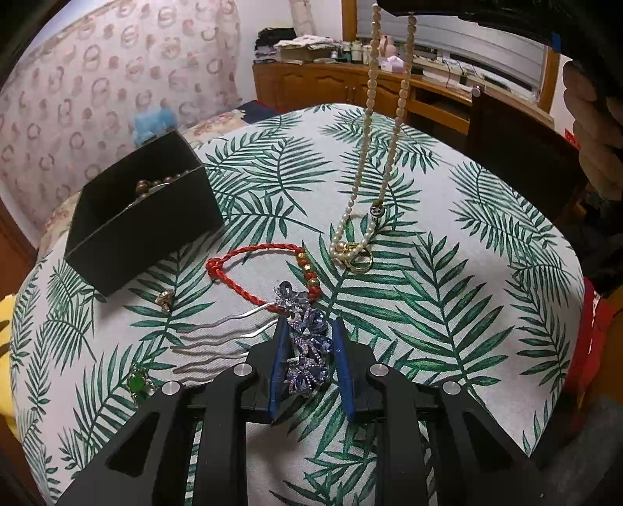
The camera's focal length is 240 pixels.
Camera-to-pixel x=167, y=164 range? The depth is 0.212 metres.
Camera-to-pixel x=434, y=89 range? The depth is 0.800 metres.
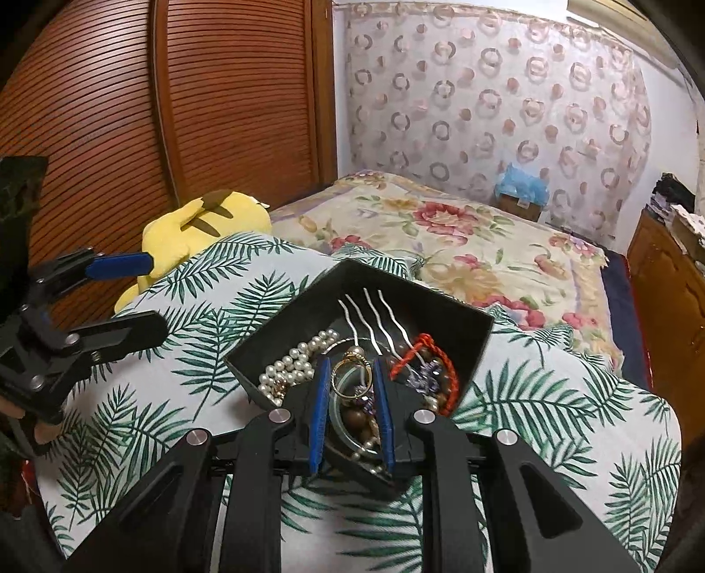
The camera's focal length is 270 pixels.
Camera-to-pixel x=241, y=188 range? The depth is 0.911 metres.
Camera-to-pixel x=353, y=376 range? The depth is 0.176 metres.
